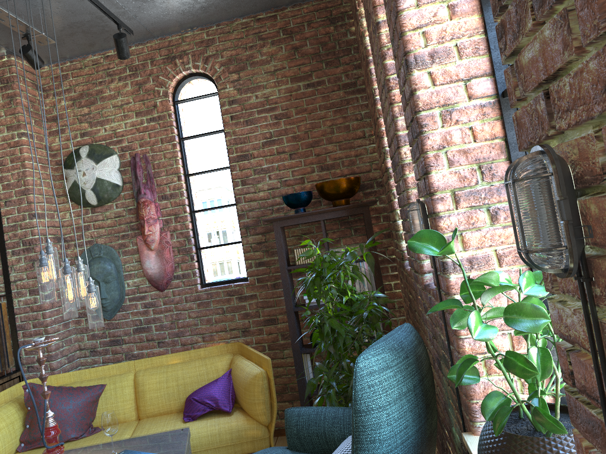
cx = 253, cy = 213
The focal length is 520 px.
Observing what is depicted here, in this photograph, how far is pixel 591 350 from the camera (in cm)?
59

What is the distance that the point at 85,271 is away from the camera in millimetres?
2807

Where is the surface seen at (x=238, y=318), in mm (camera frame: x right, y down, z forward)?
(-119, 830, 4127)

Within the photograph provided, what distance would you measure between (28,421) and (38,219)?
1.50 metres

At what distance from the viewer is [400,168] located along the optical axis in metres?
2.38

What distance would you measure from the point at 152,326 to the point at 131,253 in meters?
0.63

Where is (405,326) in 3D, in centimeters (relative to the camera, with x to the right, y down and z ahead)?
(60, 45, 206)

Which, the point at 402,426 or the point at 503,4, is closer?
the point at 503,4

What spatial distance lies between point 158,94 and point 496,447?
375 centimetres

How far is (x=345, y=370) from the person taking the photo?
267cm

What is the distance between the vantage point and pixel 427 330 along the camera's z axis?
244cm

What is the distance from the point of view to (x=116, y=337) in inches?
170

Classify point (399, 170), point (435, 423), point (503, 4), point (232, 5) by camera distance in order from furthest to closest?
point (232, 5), point (399, 170), point (435, 423), point (503, 4)

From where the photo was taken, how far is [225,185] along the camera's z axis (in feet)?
14.1

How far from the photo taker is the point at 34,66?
3.62 metres

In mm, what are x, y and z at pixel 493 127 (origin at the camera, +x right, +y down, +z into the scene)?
(740, -264, 1606)

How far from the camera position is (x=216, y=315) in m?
4.17

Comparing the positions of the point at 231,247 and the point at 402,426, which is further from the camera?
the point at 231,247

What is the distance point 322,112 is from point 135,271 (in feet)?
6.52

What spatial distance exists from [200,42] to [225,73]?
342 millimetres

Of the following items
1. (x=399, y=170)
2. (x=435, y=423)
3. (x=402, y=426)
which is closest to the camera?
(x=402, y=426)

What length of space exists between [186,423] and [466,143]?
2.72 meters

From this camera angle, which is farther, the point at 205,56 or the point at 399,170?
the point at 205,56
